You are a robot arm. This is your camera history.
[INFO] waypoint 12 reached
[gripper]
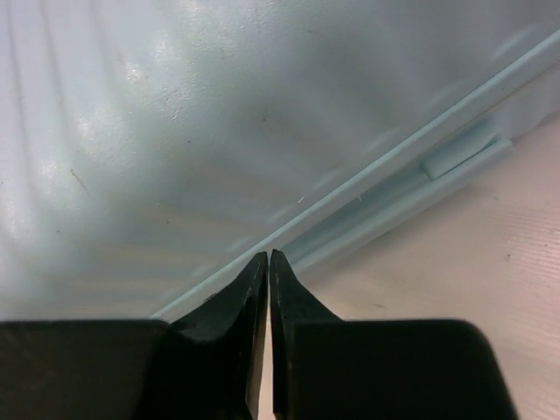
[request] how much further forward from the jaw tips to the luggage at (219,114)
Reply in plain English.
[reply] 2.3 centimeters from the fingertips.
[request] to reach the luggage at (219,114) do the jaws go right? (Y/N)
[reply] N
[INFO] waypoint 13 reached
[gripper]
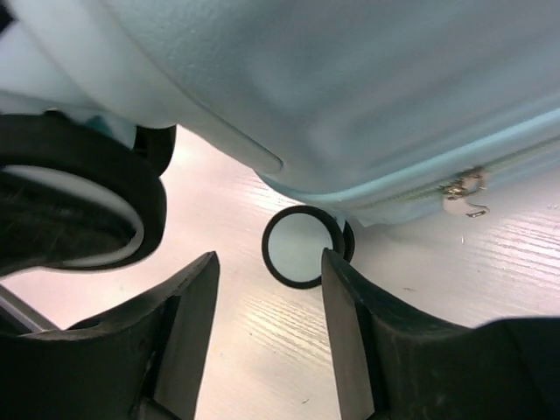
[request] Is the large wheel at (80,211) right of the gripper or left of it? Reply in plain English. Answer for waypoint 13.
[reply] Left, that's it.
